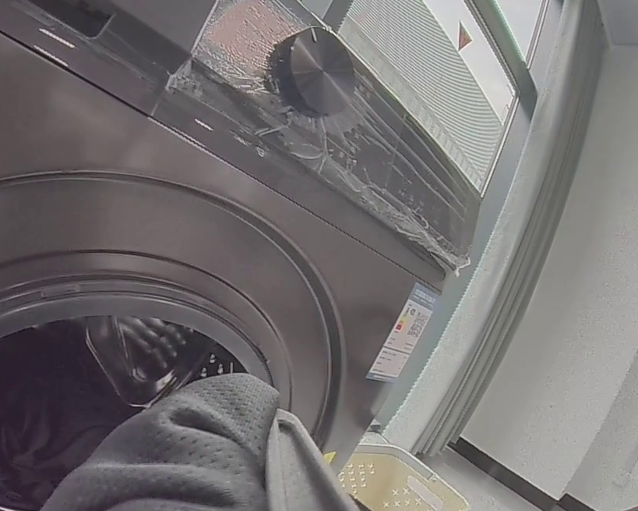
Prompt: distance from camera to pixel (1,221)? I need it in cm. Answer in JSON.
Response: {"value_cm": 17.1}

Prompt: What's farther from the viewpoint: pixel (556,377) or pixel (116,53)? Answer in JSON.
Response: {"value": "pixel (556,377)"}

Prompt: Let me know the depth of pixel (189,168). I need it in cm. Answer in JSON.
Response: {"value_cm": 22.5}

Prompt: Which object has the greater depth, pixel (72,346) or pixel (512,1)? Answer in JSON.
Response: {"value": "pixel (512,1)"}

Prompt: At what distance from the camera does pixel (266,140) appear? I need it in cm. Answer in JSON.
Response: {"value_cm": 24.5}

